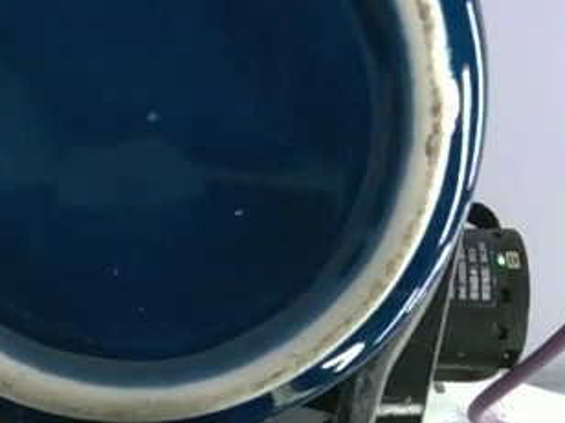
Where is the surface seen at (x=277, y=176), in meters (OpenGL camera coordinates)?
(-0.001, 0.004, -0.093)

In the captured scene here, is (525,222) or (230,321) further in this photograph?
(525,222)

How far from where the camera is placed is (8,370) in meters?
0.088

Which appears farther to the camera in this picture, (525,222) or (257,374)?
(525,222)

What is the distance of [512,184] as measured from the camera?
0.732 m

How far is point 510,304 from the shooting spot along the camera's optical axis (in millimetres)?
305

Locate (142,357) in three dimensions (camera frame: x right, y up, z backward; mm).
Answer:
(-17, -18, -93)

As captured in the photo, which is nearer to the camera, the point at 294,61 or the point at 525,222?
the point at 294,61

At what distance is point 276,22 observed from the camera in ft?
0.297

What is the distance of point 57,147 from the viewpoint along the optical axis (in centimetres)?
8.9

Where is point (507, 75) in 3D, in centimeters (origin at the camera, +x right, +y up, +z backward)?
(17.4, 10.6, -67.8)

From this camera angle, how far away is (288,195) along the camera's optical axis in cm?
9.3

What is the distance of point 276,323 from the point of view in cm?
9.4

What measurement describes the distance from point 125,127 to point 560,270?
0.741 meters

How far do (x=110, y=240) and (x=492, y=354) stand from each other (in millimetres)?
245

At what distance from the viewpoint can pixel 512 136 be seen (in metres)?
0.707

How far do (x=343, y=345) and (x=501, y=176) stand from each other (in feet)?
2.166

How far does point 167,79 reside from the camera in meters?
0.090

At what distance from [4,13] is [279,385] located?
0.173 ft

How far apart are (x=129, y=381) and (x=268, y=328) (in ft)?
0.058

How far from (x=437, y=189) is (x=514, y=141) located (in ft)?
2.115
